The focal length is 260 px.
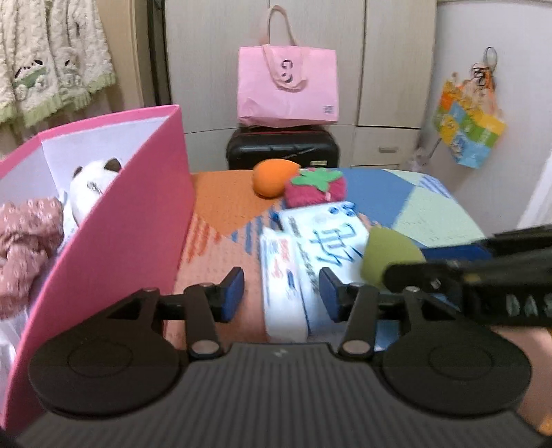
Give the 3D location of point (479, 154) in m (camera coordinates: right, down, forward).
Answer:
(0.638, -0.185, 0.626)

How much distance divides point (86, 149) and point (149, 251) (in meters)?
0.18

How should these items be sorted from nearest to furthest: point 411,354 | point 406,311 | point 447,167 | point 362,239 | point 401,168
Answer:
point 411,354
point 406,311
point 362,239
point 447,167
point 401,168

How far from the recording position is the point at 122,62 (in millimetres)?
756

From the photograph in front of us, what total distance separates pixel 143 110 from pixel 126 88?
888 mm

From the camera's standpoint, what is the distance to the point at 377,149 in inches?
41.77

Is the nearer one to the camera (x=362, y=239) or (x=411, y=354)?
(x=411, y=354)

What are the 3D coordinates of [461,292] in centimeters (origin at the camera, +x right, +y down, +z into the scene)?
(7.3, 3.2, 8.1)

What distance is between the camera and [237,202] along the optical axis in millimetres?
281

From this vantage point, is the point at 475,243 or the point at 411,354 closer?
the point at 411,354

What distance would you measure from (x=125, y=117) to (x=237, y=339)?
22.7 centimetres

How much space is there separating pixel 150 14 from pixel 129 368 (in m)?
0.74

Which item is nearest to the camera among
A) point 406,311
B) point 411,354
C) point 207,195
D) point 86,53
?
point 411,354

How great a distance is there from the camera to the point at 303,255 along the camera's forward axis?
0.643 feet

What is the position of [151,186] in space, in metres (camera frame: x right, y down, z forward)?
(-0.084, -0.017, 0.156)

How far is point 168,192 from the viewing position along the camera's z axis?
0.19 meters

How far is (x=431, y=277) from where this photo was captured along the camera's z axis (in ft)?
0.35

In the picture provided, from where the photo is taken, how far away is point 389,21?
710 mm

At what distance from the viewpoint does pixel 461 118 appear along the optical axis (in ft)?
2.08

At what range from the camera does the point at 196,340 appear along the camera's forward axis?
64mm

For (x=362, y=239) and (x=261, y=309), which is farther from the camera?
(x=362, y=239)

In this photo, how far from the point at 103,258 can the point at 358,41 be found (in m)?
1.00

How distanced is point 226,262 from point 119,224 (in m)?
0.11
